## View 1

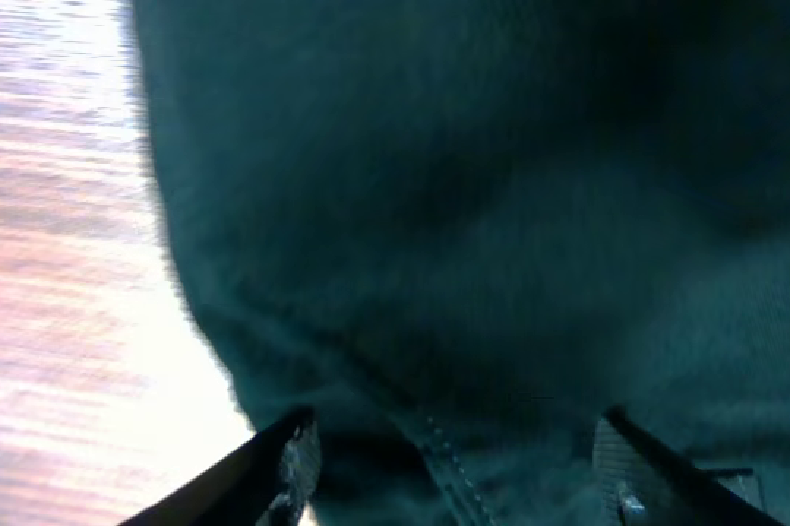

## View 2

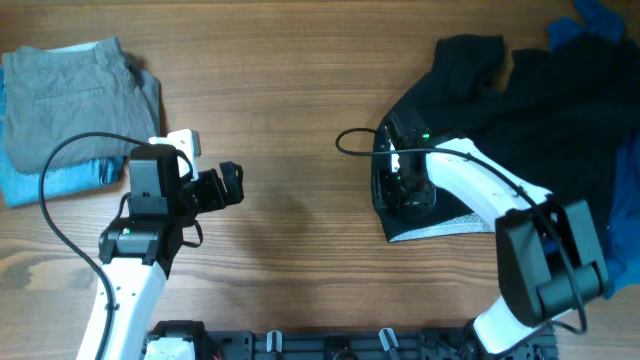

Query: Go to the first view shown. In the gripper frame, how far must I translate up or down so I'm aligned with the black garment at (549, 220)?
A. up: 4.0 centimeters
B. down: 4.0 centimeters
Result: A.
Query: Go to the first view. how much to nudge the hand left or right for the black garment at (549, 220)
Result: Right: 1.8 centimeters.
